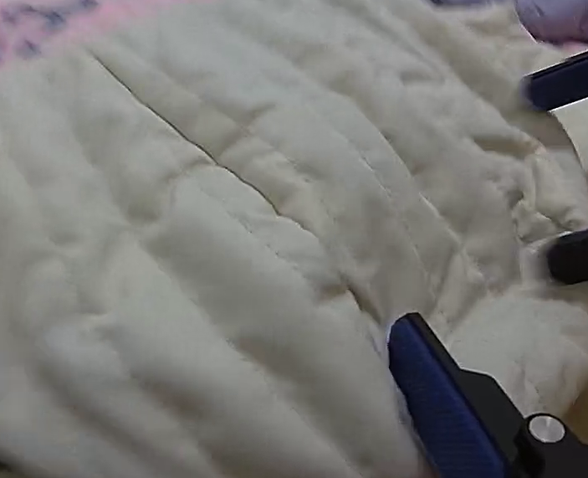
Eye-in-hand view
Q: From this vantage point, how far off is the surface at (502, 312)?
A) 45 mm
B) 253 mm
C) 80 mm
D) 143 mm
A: D
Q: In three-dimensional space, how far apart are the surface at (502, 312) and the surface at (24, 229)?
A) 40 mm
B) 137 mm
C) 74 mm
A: B
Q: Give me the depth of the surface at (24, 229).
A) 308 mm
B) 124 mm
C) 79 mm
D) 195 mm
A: B
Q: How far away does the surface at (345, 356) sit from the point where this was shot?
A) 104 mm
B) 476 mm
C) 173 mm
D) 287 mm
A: A
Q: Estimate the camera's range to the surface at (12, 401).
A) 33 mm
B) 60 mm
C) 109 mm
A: C
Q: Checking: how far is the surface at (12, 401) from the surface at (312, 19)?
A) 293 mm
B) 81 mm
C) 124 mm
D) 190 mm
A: D
